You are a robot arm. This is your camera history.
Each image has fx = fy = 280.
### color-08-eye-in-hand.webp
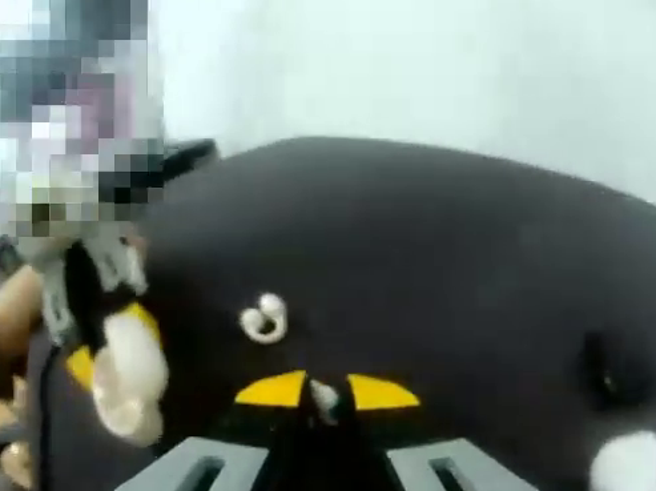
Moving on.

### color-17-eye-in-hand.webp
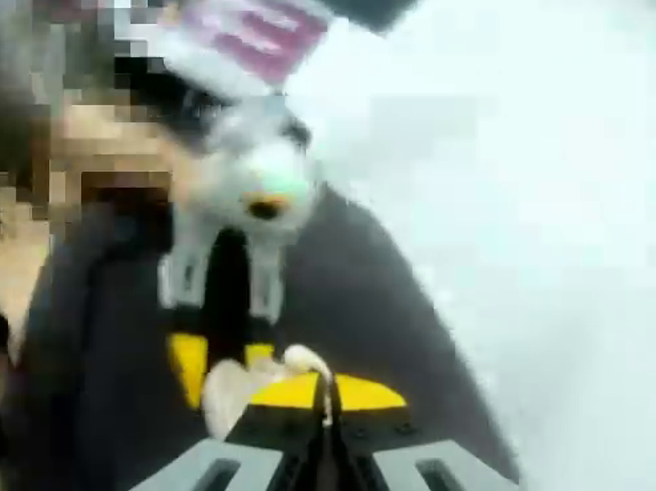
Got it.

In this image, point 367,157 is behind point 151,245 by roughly 772 mm.
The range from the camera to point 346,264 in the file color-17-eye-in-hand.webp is 480 mm.
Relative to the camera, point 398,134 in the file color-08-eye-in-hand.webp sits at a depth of 547 mm.
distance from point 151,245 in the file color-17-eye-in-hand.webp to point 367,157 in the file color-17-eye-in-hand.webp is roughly 891 mm
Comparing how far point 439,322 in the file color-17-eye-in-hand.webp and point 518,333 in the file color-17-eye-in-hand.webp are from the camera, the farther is point 439,322 in the file color-17-eye-in-hand.webp.
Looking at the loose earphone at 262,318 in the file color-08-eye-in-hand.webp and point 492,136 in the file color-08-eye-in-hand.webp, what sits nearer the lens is the loose earphone at 262,318 in the file color-08-eye-in-hand.webp.
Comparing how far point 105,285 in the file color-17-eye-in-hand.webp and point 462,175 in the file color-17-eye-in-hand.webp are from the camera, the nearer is point 105,285 in the file color-17-eye-in-hand.webp.
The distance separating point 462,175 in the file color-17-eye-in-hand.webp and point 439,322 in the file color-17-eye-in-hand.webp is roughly 389 mm.
